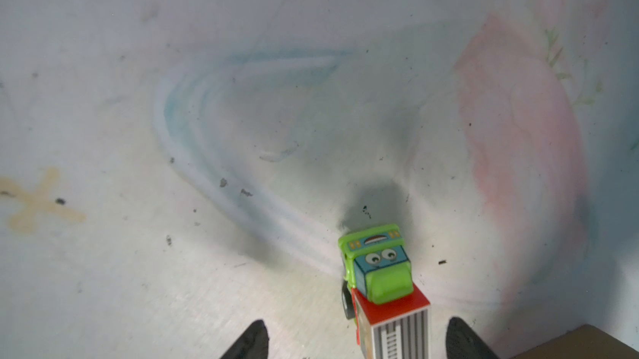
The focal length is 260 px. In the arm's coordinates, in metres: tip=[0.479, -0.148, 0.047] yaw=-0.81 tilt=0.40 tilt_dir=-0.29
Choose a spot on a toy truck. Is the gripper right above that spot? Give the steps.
Toy truck: pixel (383, 280)
Going straight down, the gripper lands at: (328, 273)
Gap right in the picture ≈ 0.015 m
Gap up in the picture ≈ 0.012 m (measured in the arm's xy plane; from this camera angle, the point appears below the landing spot)
Picture right, in the arm's axes = (cos(yaw), sin(yaw)) = (cos(-0.81), sin(-0.81)) = (0.689, -0.724)
Picture up, in the arm's axes = (-sin(yaw), cos(yaw)) = (0.724, 0.689)
Move = gap right × picture right + gap up × picture up = 0.015 × (0.689, -0.724) + 0.012 × (0.724, 0.689) = (0.019, -0.003) m
Target = tip + move = (0.479, -0.148) + (0.019, -0.003) = (0.498, -0.151) m
Length of the move = √(0.019² + (-0.003)²) = 0.019 m
Lined up (within 0.02 m)? 0.019 < 0.02, so yes
